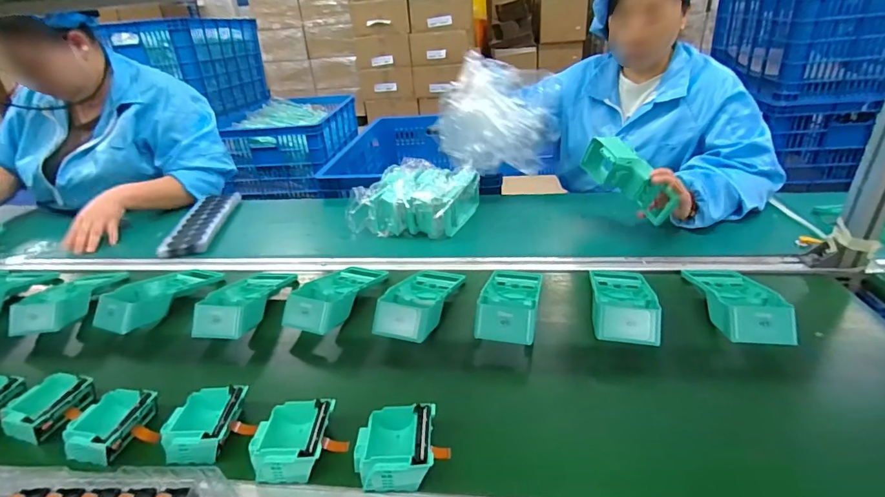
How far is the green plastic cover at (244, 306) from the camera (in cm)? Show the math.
Edges: (191, 332), (297, 279)
Physical size ≈ 18.7 cm
Apparent size = sqrt((297 - 191)^2 + (332 - 279)^2) = 119 px
Focal length ≈ 440 px
Depth = focal length * physical size / apparent size = 440 * 18.7 / 119 = 69.1 cm
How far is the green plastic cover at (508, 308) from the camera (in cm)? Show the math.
Edges: (513, 271), (503, 342)
Physical size ≈ 10.7 cm
Apparent size = sqrt((513 - 503)^2 + (342 - 271)^2) = 72 px
Depth = focal length * physical size / apparent size = 440 * 10.7 / 72 = 65.4 cm
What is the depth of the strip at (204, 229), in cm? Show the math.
Edges: (156, 255), (240, 194)
Physical size ≈ 23.3 cm
Apparent size = sqrt((240 - 156)^2 + (255 - 194)^2) = 104 px
Depth = focal length * physical size / apparent size = 440 * 23.3 / 104 = 98.6 cm
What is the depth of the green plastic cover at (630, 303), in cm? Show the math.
Edges: (625, 271), (625, 343)
Physical size ≈ 10.4 cm
Apparent size = 343 - 271 = 72 px
Depth = focal length * physical size / apparent size = 440 * 10.4 / 72 = 63.6 cm
